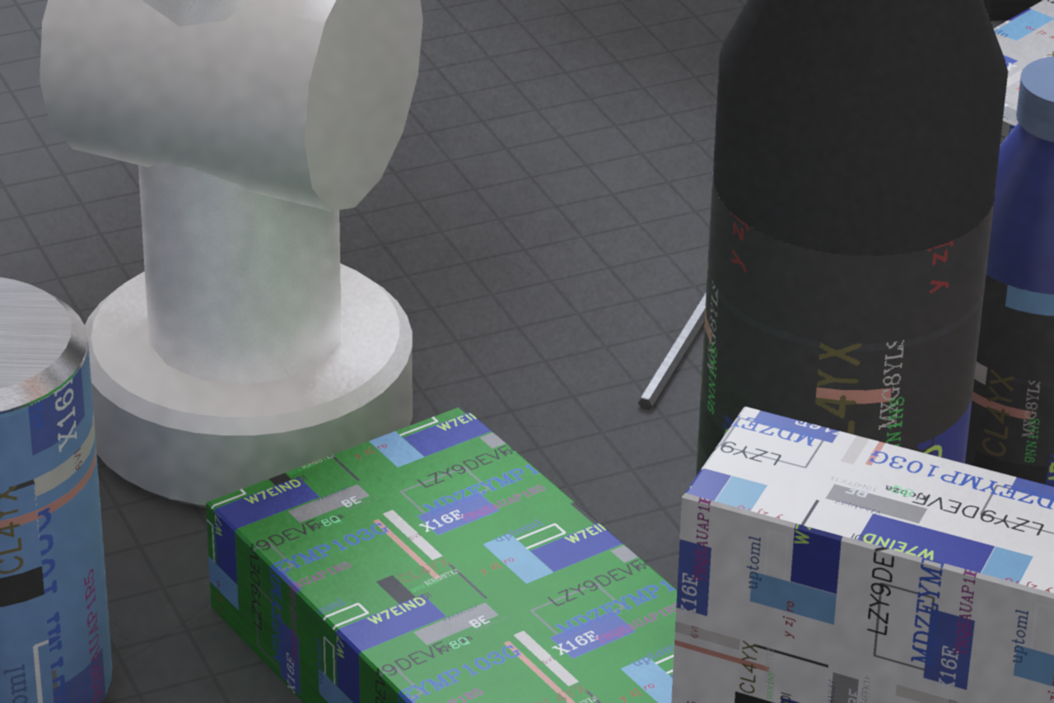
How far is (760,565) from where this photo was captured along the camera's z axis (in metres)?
0.71

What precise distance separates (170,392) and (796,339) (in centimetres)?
22.1

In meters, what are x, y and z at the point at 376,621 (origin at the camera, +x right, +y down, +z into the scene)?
(-0.041, 0.074, 0.881)

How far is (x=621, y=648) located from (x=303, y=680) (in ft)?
0.32

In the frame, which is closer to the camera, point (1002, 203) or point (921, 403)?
point (921, 403)

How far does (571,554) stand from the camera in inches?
35.71

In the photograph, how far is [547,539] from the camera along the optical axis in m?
0.91

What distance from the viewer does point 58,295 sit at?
108.9 centimetres

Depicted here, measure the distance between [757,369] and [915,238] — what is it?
0.06 metres

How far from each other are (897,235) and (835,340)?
35 millimetres

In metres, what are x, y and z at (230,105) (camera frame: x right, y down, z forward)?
(-0.085, -0.070, 0.916)

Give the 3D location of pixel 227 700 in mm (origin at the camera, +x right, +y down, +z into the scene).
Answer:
(-85, 99, 914)

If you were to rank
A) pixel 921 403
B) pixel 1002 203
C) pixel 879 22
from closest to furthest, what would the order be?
pixel 879 22, pixel 921 403, pixel 1002 203

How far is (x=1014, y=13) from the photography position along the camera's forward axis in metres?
1.26

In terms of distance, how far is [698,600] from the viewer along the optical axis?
2.356 ft

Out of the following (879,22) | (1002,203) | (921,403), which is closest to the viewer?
(879,22)

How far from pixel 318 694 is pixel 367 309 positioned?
16.2 cm

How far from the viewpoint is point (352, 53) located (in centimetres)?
92.7

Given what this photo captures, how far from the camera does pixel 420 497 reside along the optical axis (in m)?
0.93

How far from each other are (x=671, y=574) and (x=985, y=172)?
186 millimetres

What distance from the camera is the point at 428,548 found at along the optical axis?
908 mm

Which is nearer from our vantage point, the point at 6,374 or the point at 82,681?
the point at 6,374

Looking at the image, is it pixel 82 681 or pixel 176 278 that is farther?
pixel 176 278
